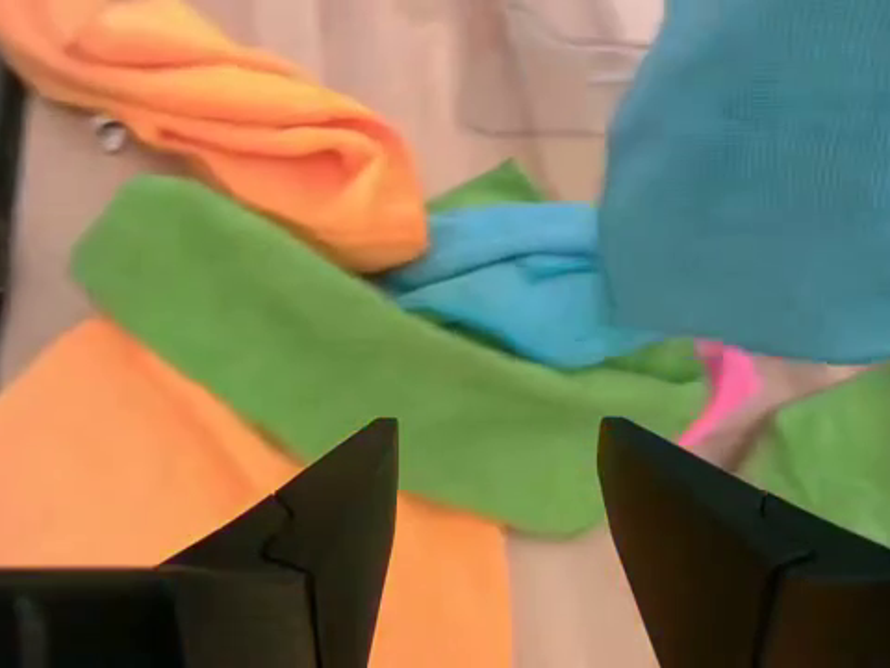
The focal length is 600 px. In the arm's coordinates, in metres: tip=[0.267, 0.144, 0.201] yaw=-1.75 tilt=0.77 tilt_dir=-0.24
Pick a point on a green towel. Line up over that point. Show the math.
Green towel: at (857, 461)
Going straight down, the gripper lands at: (445, 540)
Offset right in the image ≈ 0.233 m
Offset up in the image ≈ 0.044 m
Image right, in the arm's axes = (cos(yaw), sin(yaw)) = (cos(-1.75), sin(-1.75)) = (-0.178, -0.984)
Image up, in the arm's axes = (-sin(yaw), cos(yaw)) = (0.984, -0.178)
Move = offset right * image right + offset up * image up = 0.233 * (-0.178, -0.984) + 0.044 * (0.984, -0.178) = (0.002, -0.237) m
New position = tip + move = (0.267, 0.144) + (0.002, -0.237) = (0.269, -0.093) m
Length of the move = sqrt(0.002^2 + (-0.237)^2) = 0.237 m
Lined up to begin with (within 0.02 m)? 0.237 >= 0.02, so no
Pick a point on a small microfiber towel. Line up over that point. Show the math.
Small microfiber towel: at (132, 58)
Going straight down, the gripper lands at: (445, 540)
Offset right in the image ≈ -0.194 m
Offset up in the image ≈ 0.272 m
Image right, in the arm's axes = (cos(yaw), sin(yaw)) = (cos(-1.75), sin(-1.75)) = (-0.178, -0.984)
Image up, in the arm's axes = (-sin(yaw), cos(yaw)) = (0.984, -0.178)
Move = offset right * image right + offset up * image up = -0.194 * (-0.178, -0.984) + 0.272 * (0.984, -0.178) = (0.302, 0.142) m
New position = tip + move = (0.267, 0.144) + (0.302, 0.142) = (0.569, 0.286) m
Length of the move = sqrt(0.302^2 + 0.142^2) = 0.334 m
Lined up to begin with (within 0.02 m)? 0.334 >= 0.02, so no
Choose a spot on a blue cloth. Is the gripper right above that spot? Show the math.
Blue cloth: at (503, 281)
Going straight down, the gripper lands at: (445, 540)
Offset right in the image ≈ 0.027 m
Offset up in the image ≈ 0.124 m
Image right, in the arm's axes = (cos(yaw), sin(yaw)) = (cos(-1.75), sin(-1.75)) = (-0.178, -0.984)
Image up, in the arm's axes = (-sin(yaw), cos(yaw)) = (0.984, -0.178)
Move = offset right * image right + offset up * image up = 0.027 * (-0.178, -0.984) + 0.124 * (0.984, -0.178) = (0.117, -0.049) m
New position = tip + move = (0.267, 0.144) + (0.117, -0.049) = (0.384, 0.095) m
Length of the move = sqrt(0.117^2 + (-0.049)^2) = 0.127 m
Lined up (within 0.02 m)? 0.127 >= 0.02, so no
